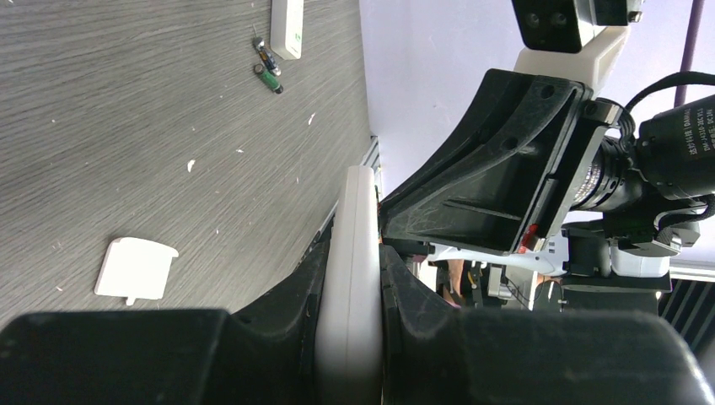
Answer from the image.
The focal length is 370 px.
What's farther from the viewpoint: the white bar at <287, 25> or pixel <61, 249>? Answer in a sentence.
Comparing the white bar at <287, 25> with pixel <61, 249>, the object at greater depth is the white bar at <287, 25>.

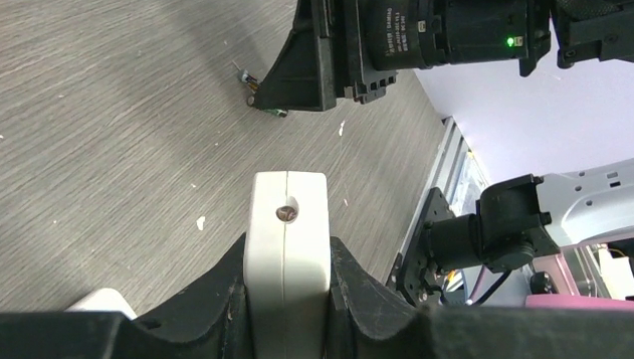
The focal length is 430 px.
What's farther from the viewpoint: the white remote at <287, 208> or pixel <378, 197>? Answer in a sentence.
Comparing the white remote at <287, 208> with pixel <378, 197>, the object at greater depth is pixel <378, 197>.

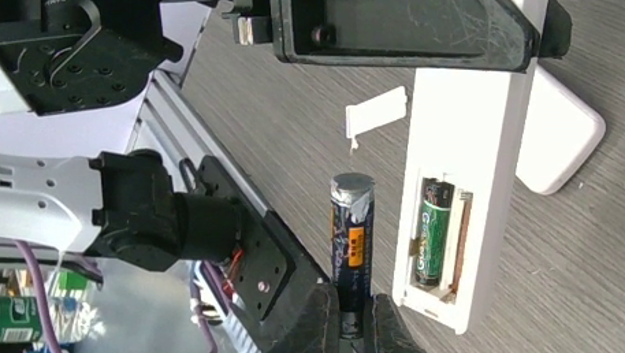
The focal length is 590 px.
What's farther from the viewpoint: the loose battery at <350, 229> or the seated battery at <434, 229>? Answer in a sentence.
Comparing the loose battery at <350, 229> with the seated battery at <434, 229>, the object at greater depth is the seated battery.

